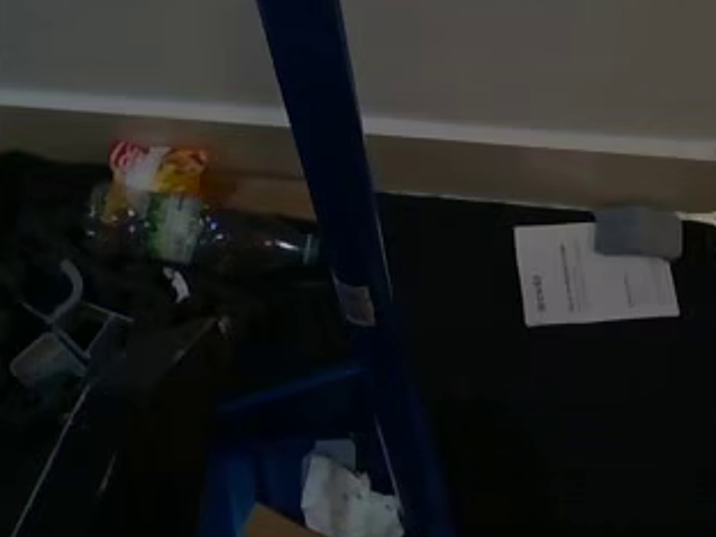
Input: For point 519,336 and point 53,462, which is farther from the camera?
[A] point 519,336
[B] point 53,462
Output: A
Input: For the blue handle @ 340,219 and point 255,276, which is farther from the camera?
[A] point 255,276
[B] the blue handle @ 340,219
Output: A
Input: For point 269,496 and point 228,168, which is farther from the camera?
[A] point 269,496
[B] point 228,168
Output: B
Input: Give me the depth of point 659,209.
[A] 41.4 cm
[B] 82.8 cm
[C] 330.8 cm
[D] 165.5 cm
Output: B
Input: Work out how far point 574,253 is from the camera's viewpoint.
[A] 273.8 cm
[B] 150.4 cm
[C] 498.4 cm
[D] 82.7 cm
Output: D
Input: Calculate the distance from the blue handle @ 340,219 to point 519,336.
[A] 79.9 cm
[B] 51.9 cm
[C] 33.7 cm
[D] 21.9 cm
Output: B
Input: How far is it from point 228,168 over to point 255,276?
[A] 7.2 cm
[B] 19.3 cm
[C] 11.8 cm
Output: C
